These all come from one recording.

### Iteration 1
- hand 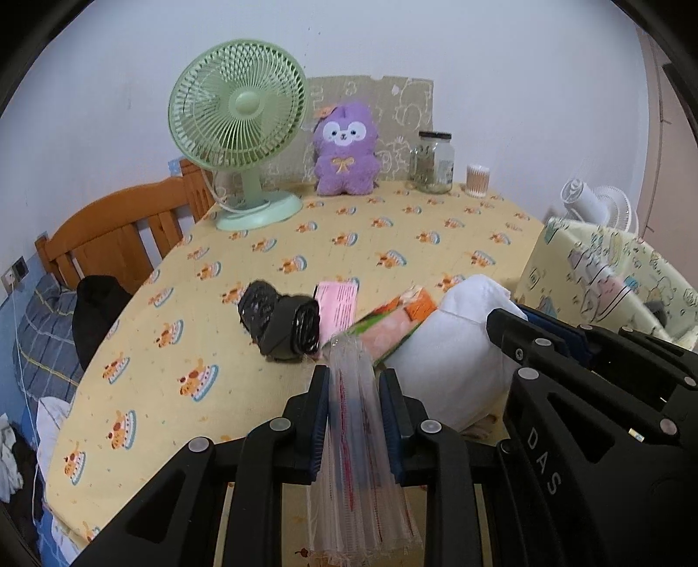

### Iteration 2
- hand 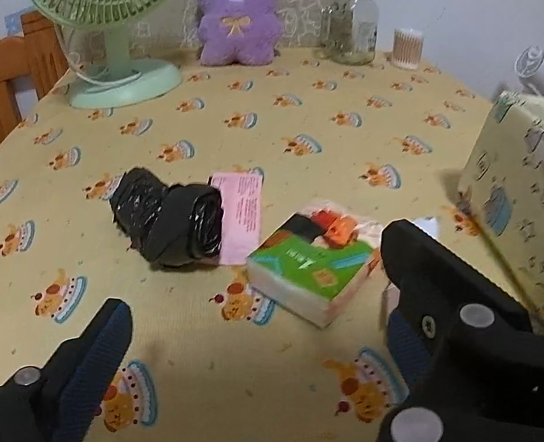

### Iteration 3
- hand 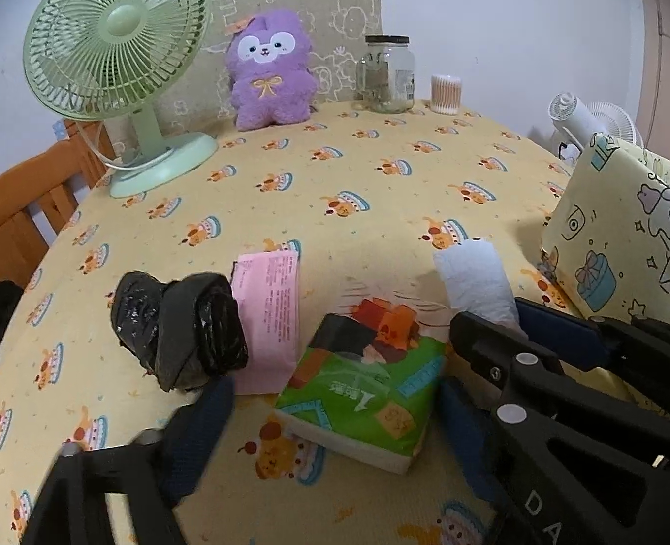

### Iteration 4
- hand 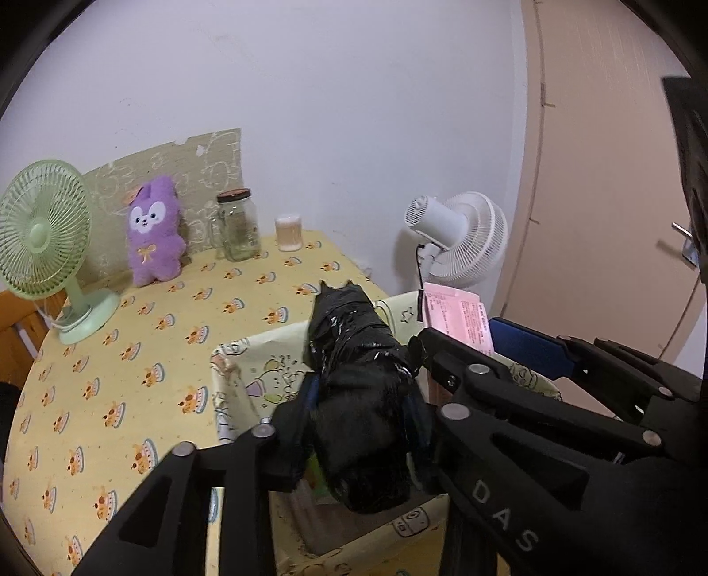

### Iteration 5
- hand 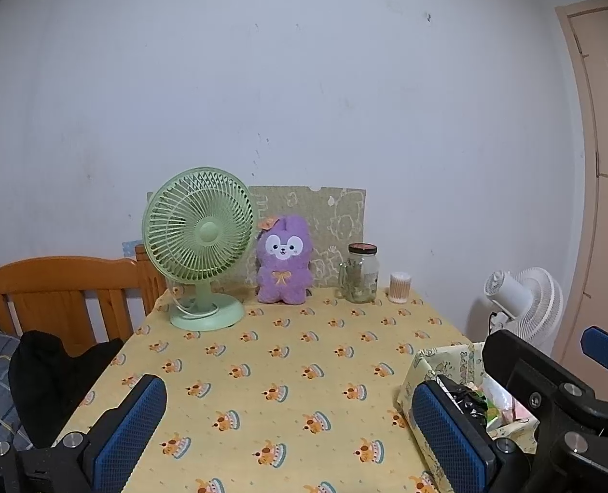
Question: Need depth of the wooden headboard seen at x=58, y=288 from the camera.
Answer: The depth is 70.4 centimetres.

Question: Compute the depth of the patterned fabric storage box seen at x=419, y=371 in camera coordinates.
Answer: Roughly 31.2 centimetres.

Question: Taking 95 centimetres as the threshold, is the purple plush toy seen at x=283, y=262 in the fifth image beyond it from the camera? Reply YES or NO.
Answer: NO.

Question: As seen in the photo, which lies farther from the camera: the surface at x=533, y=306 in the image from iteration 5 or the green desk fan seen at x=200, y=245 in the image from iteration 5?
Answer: My answer is the surface at x=533, y=306 in the image from iteration 5.

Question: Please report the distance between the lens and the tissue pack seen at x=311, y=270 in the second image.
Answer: Approximately 18.4 centimetres.

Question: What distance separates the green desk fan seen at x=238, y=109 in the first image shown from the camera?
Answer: It's roughly 26.7 centimetres from the lens.

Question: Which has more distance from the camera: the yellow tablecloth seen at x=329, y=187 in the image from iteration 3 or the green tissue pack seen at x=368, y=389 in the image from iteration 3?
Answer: The yellow tablecloth, I'd say.

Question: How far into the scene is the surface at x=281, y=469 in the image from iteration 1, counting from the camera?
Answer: Its depth is about 6.2 centimetres.

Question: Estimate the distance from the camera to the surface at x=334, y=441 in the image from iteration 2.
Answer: 13.6 centimetres or so.

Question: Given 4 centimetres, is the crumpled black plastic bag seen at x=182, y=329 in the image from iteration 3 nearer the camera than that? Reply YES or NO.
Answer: NO.

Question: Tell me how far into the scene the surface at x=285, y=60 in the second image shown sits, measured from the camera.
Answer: 56.5 centimetres from the camera.

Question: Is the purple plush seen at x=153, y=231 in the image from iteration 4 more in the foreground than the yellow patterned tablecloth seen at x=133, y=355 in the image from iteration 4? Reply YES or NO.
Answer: NO.

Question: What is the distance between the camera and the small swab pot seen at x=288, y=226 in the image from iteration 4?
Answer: Roughly 53.3 centimetres from the viewpoint.

